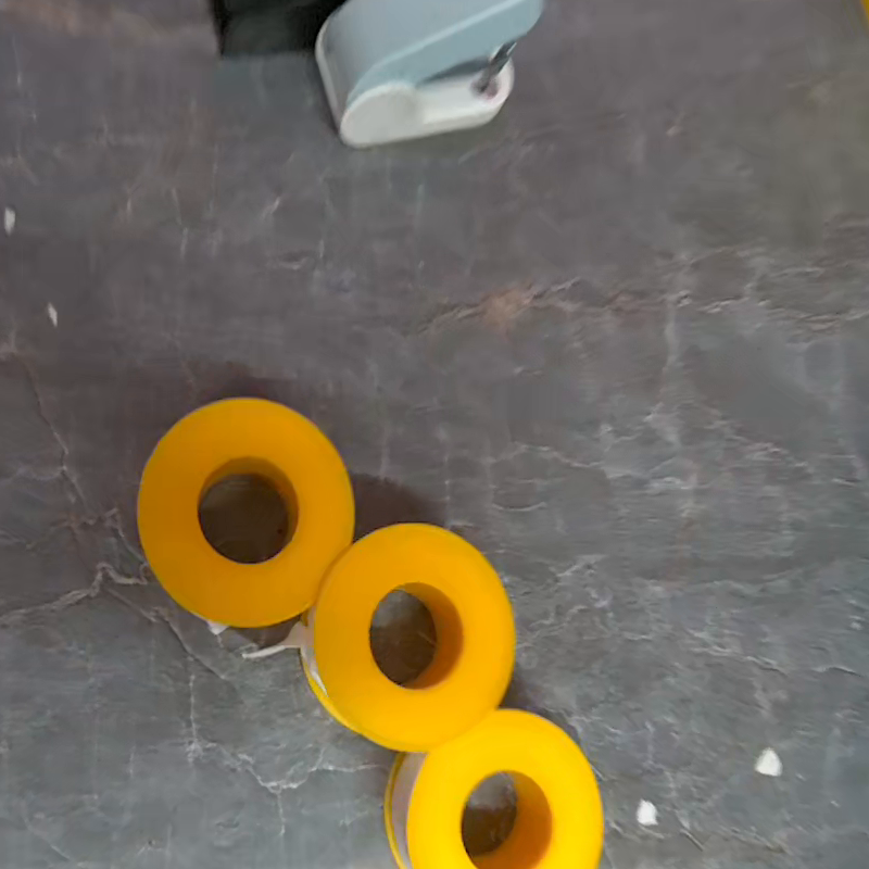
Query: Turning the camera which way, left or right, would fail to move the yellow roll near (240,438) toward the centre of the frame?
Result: Right
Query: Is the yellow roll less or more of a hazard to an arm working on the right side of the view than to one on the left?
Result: Less
